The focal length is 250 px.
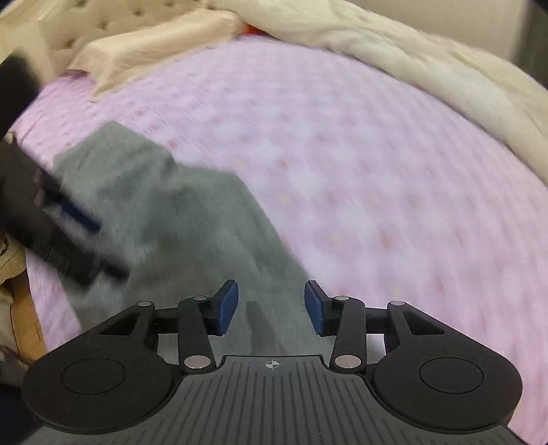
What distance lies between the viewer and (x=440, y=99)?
0.530 metres

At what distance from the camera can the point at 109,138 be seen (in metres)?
0.333

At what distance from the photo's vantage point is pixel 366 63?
65.2cm

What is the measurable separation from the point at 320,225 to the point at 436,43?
104.2cm

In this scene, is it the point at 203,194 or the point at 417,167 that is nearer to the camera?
the point at 203,194

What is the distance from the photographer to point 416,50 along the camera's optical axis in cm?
60.8

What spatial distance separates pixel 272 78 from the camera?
20.73 inches

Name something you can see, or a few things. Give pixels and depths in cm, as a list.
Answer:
- cream duvet (427, 65): 53.6 cm

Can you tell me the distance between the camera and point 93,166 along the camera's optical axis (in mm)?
291

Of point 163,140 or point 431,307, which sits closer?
point 431,307

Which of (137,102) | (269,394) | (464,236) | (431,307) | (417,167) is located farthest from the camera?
(137,102)

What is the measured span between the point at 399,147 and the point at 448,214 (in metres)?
0.149

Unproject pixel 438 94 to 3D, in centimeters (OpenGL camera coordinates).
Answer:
(46.0, 37.8, -52.4)

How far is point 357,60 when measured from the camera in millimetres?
663

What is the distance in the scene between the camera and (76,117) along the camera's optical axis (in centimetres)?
47.1

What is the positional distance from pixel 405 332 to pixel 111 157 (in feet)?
1.236

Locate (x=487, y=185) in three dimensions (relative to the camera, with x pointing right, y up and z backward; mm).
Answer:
(412, 86, -354)

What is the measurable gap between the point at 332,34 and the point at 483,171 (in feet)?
2.146
